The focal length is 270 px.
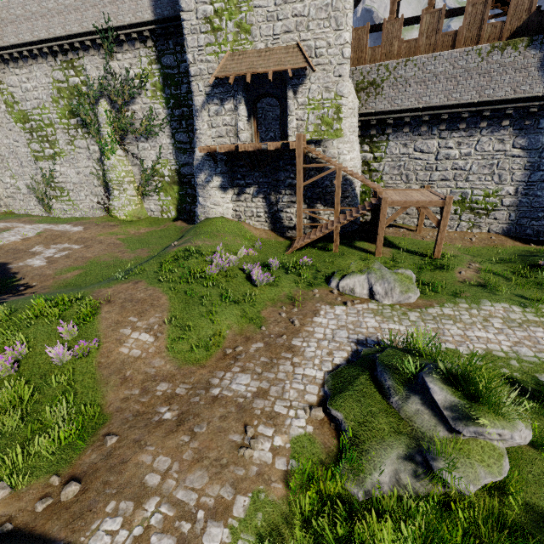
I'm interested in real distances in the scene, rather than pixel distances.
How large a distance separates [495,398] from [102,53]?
97.3 feet

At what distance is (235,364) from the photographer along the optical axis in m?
8.49

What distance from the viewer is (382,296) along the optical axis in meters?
11.5

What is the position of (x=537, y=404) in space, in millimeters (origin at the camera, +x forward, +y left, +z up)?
(6836, -6676, -3322)

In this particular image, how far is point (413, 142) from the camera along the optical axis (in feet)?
57.3

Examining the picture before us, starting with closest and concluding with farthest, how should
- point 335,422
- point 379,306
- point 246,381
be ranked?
point 335,422
point 246,381
point 379,306

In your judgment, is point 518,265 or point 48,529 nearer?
point 48,529

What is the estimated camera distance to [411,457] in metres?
5.47

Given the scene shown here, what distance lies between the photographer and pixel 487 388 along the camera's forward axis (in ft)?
19.4

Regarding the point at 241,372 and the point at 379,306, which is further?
the point at 379,306

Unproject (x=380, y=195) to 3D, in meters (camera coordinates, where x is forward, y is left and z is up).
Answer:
(15.30, -6.10, 4.28)

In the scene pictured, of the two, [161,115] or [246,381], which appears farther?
[161,115]

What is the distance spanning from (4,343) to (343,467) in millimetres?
10369

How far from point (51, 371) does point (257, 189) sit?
1546cm

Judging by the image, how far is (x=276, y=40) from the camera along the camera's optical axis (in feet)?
50.8

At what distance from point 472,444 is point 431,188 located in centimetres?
1683

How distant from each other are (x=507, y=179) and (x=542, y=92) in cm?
432

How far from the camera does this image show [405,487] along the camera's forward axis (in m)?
5.26

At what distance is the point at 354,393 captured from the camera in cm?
676

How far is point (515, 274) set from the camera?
43.6ft

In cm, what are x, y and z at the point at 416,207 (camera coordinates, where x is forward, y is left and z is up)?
(1741, -922, 411)

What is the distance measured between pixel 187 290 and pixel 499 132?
19058 millimetres

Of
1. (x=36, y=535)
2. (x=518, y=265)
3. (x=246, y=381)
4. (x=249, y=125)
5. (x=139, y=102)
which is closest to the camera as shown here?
(x=36, y=535)
